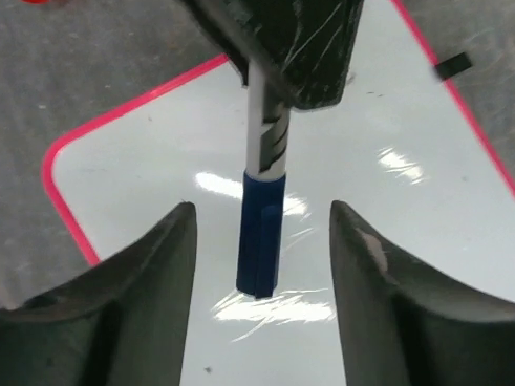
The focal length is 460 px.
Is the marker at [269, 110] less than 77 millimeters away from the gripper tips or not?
yes
